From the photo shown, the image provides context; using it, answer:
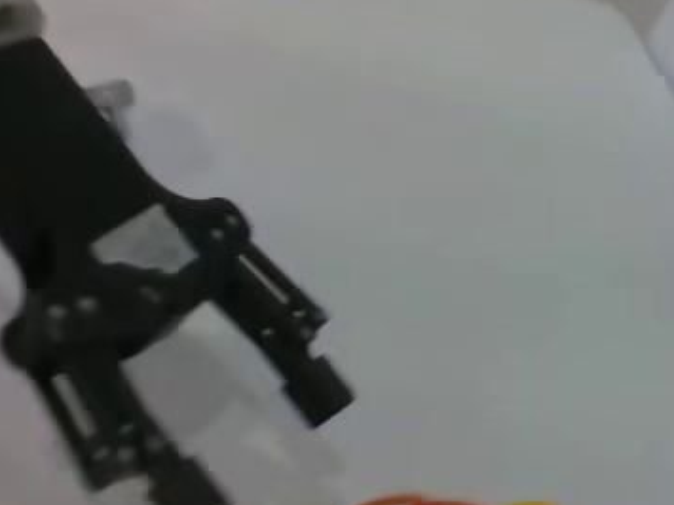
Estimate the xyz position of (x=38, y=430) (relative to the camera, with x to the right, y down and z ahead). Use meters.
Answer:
(-0.101, 0.061, 0.394)

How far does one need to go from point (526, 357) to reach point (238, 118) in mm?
179

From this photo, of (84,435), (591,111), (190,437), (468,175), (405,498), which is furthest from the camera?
(591,111)

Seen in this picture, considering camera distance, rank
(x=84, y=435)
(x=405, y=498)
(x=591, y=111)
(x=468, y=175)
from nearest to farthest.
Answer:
(x=84, y=435) < (x=405, y=498) < (x=468, y=175) < (x=591, y=111)

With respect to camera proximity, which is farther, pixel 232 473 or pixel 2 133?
pixel 232 473

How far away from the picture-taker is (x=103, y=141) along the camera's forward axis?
13.36 inches

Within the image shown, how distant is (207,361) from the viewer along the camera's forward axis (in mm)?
437

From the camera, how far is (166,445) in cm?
30.3

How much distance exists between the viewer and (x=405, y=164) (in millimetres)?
563

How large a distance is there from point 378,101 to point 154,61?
11.5 cm

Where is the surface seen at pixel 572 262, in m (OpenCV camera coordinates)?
(0.112, 0.005, 0.546)

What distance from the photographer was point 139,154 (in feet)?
1.679

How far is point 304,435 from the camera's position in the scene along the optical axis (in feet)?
1.390

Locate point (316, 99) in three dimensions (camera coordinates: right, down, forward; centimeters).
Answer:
(-1.0, -7.7, 58.2)

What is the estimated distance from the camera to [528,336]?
49.8 cm

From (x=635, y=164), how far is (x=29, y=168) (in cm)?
39.0

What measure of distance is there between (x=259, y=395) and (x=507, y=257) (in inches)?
6.27

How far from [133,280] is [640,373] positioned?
26.9 centimetres

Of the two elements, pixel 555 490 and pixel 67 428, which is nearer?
pixel 67 428

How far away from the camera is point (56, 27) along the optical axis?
1.839 ft

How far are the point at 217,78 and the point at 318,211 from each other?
9.7 cm

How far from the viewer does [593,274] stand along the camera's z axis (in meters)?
0.544

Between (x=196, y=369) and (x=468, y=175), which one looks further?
(x=468, y=175)
